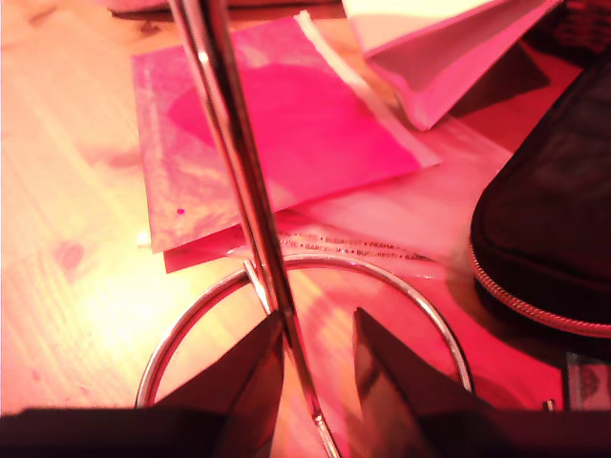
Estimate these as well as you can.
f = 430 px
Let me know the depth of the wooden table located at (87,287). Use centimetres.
22.6 cm.
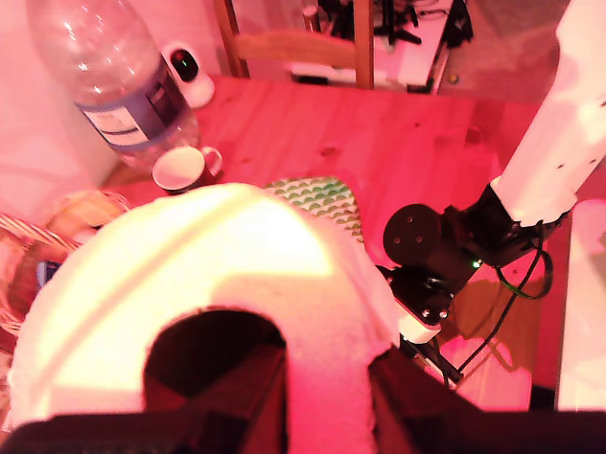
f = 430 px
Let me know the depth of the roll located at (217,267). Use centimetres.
9.9 cm.
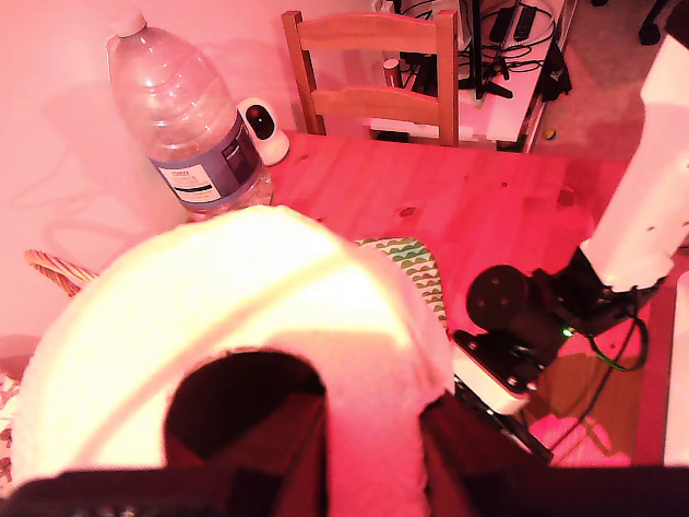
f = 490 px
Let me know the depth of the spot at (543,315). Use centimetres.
43.9 cm.
